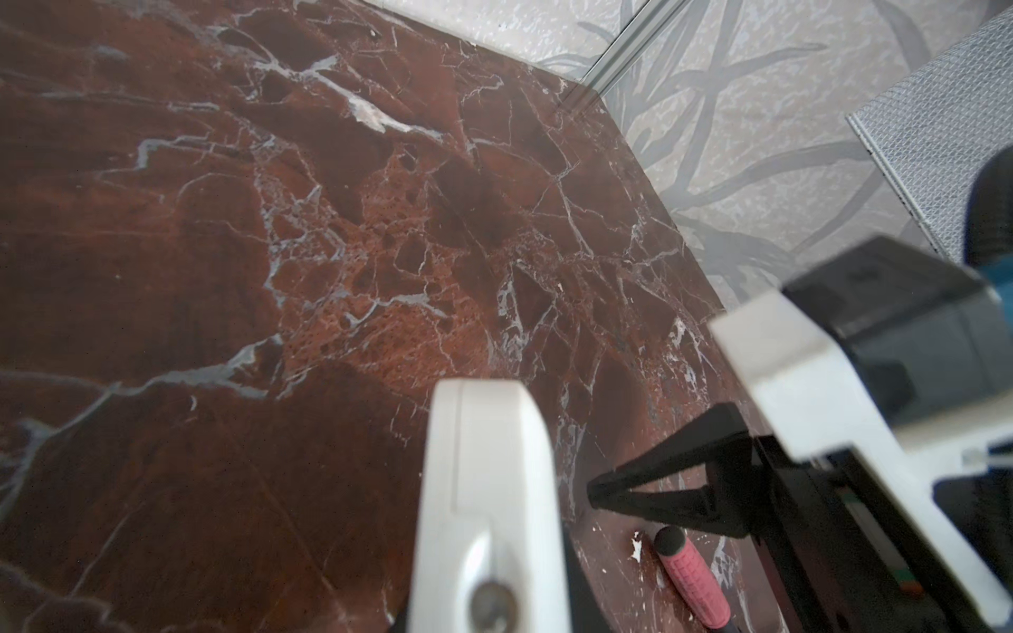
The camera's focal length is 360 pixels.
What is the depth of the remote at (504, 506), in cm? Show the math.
Actual span ≈ 2.3 cm
Edges: (419, 506), (557, 506)
Apparent span = 557 - 419 = 138 px
Distance = focal length × actual span / apparent span = 360 × 2.3 / 138 = 6.0 cm
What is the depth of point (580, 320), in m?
0.271
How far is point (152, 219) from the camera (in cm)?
12.8
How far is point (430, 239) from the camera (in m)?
0.208
